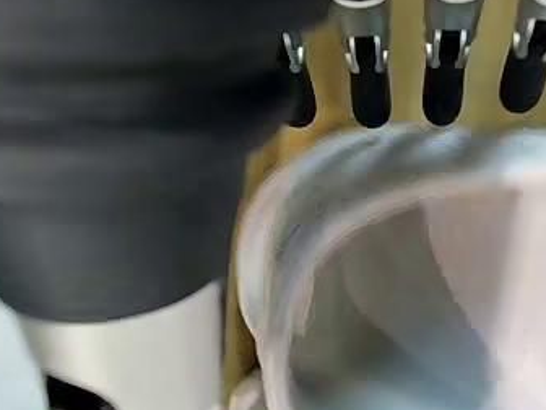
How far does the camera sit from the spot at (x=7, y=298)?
7 cm

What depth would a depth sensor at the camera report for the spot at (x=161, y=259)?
7 cm

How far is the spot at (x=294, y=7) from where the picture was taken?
6 cm

